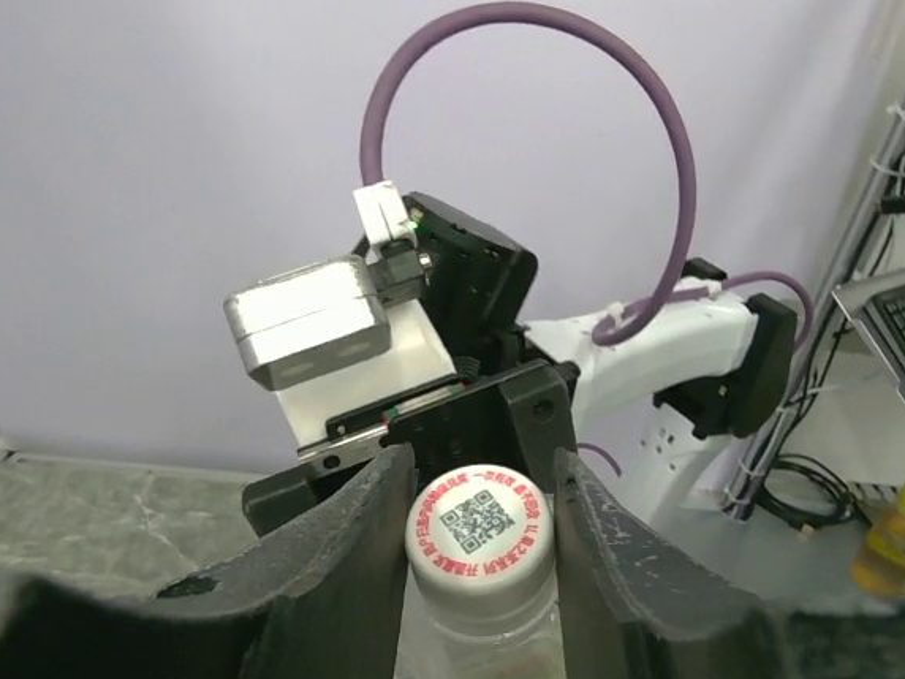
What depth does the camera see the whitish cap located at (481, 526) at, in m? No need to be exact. 0.13
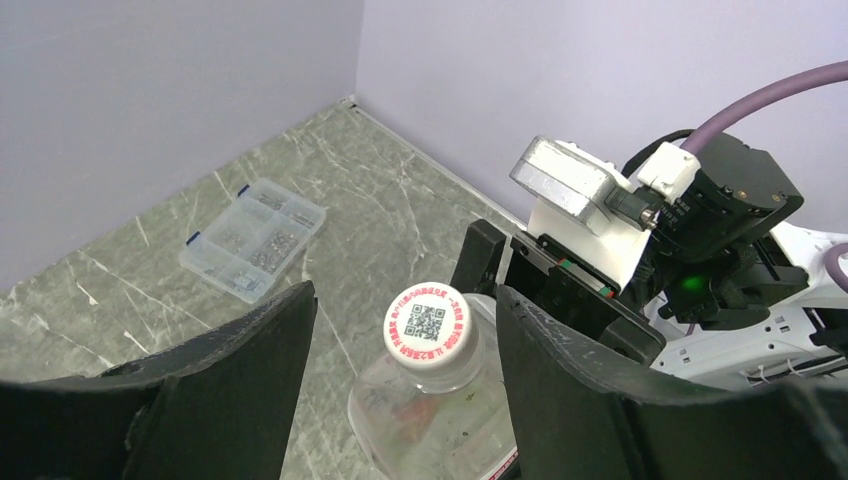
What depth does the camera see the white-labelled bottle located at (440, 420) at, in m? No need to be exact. 0.16
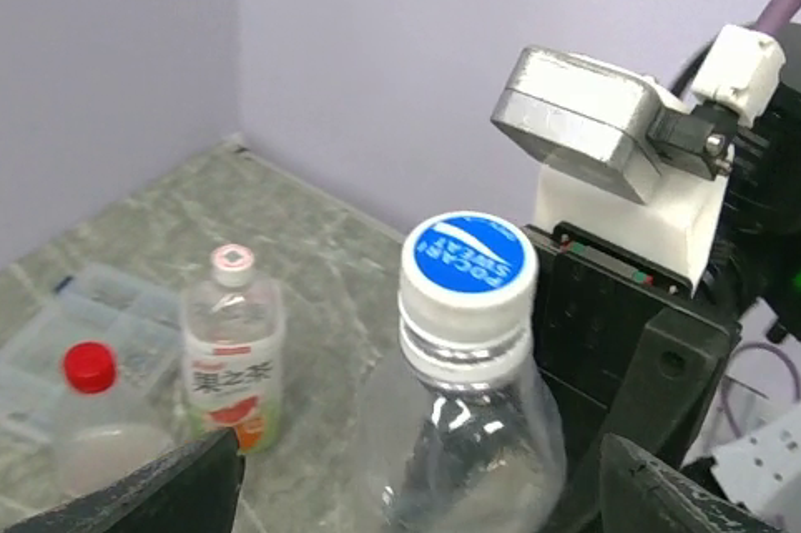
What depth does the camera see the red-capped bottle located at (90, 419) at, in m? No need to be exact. 0.48
